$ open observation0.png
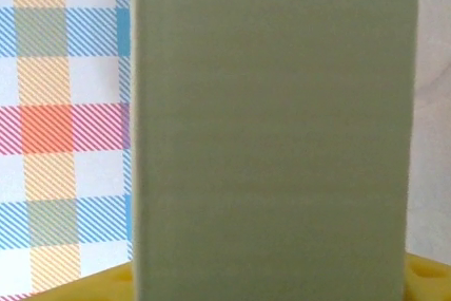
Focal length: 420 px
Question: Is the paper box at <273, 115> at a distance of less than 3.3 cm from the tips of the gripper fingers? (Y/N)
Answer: N.

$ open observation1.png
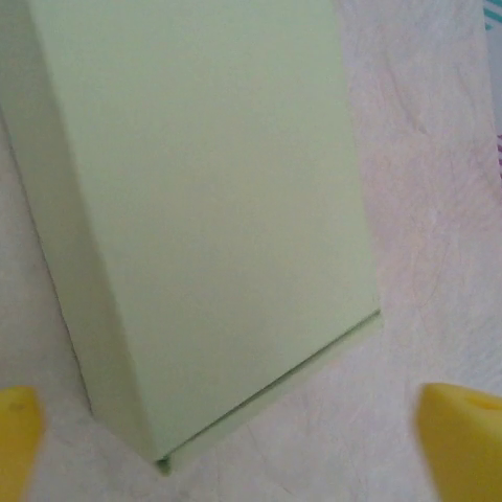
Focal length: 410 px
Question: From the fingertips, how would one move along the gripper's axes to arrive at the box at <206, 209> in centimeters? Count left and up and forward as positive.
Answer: 1, 4, 3

